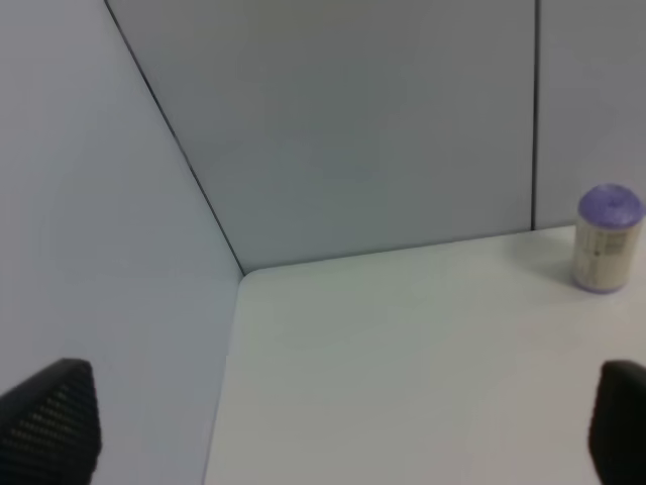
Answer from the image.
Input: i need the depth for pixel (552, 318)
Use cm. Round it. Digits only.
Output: 69
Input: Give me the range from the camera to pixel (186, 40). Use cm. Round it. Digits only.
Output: 62
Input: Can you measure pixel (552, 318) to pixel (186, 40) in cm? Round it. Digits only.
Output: 49
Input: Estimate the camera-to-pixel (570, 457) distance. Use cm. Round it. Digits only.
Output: 58
